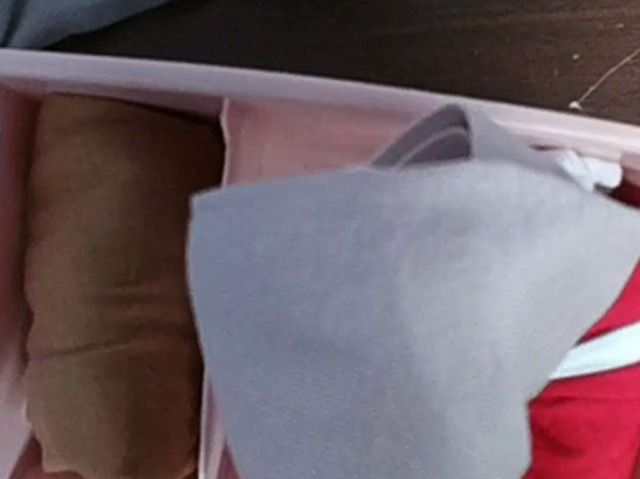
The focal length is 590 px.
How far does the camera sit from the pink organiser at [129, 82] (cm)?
10.9

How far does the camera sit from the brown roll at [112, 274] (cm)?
12.3

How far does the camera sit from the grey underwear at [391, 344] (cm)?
6.9

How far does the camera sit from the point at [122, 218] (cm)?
12.4

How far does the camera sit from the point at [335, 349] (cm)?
7.0

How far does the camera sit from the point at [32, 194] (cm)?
13.6

